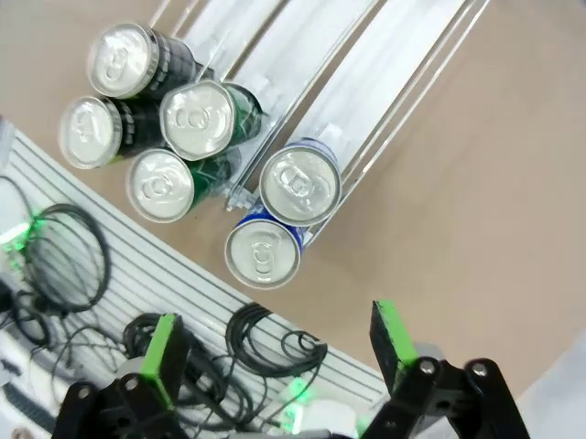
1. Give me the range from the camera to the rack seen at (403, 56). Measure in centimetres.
28.9 cm.
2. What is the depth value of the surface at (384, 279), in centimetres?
37.6 cm.
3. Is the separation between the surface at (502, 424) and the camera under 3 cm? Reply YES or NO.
NO.
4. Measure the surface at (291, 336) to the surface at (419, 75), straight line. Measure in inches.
18.2 in.
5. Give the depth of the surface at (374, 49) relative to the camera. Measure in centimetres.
29.0 cm.
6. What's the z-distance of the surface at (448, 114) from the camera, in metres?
0.310 m.
